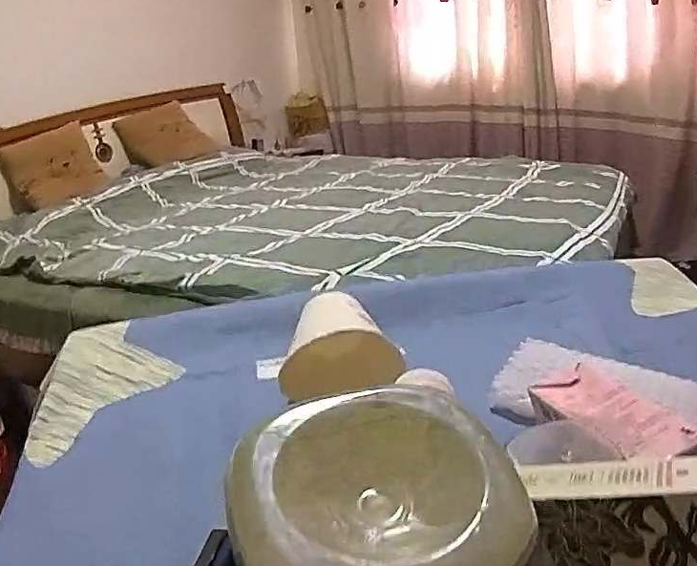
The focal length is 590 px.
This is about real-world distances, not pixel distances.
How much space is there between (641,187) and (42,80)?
3010 millimetres

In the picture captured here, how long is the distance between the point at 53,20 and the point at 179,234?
60.63 inches

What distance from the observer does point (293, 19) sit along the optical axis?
12.093 feet

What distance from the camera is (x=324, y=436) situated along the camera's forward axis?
0.355 ft

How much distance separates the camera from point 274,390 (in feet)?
1.427

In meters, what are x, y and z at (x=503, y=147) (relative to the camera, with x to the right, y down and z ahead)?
(0.877, -0.807, 3.266)

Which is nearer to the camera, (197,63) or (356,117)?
(197,63)

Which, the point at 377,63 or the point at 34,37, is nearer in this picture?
the point at 34,37

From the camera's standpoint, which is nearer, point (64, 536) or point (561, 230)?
point (64, 536)

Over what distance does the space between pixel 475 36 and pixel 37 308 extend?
8.906 ft

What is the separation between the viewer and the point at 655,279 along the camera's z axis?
558 mm

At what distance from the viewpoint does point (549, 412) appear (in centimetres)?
30.5

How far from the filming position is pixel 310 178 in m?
2.501

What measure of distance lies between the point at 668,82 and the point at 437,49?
1.328 metres

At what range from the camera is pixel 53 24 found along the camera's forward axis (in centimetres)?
234.6

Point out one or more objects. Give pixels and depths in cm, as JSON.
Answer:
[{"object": "pink carton", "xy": [615, 410], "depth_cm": 27.5}, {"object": "bed", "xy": [295, 213], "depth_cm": 189.1}, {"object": "paper cup", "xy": [338, 346], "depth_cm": 39.4}, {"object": "blue cloth", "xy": [142, 518], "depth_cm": 31.0}]

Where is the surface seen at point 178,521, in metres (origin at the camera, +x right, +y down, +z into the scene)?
(-0.100, 0.133, 0.307)

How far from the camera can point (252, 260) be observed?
55.79 inches
